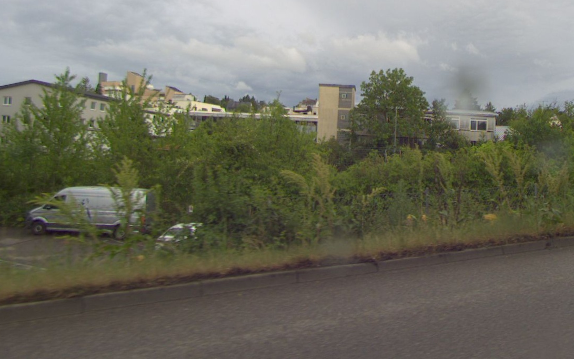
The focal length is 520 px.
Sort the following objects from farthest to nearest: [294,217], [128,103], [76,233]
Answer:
[128,103], [76,233], [294,217]

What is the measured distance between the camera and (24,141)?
32508mm

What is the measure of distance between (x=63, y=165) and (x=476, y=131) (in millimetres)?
55748

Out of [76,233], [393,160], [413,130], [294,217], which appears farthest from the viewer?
[413,130]

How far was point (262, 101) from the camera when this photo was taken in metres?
33.9

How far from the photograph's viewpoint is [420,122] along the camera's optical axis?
69.6 m

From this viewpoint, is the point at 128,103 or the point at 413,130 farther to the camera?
the point at 413,130

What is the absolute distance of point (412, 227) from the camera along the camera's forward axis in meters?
8.55

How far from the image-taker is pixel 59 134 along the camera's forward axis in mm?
33958

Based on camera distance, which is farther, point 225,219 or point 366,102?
point 366,102

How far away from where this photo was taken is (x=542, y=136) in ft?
195

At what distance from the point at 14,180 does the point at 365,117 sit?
140 feet

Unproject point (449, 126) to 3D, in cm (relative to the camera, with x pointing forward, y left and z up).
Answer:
(6680, -2171, 668)

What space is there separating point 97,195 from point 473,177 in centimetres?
2016

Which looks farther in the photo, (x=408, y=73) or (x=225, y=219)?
(x=408, y=73)

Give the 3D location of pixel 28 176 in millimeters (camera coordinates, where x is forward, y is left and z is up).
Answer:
(33625, 15400, 273)

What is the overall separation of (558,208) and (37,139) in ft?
101

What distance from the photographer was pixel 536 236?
7005 mm

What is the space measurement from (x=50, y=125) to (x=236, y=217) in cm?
2920

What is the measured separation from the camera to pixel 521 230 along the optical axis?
705cm

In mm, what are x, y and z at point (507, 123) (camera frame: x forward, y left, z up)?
(68596, -30715, 7351)

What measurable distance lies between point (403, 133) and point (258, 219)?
68314mm

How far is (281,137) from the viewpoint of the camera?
33961mm
